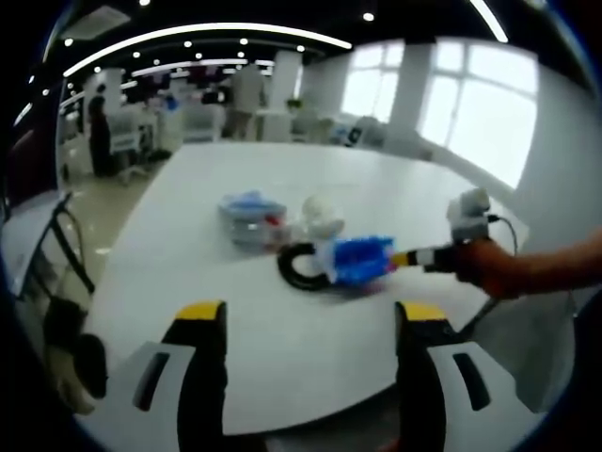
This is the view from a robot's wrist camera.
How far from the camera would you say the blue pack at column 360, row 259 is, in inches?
12.8 inches
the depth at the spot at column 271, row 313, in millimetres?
257 millimetres
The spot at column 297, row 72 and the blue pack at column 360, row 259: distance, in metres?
5.992 metres
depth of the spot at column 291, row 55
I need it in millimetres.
4160 millimetres
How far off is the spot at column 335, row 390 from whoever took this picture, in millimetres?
173 millimetres
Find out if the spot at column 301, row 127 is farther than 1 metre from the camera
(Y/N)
Y
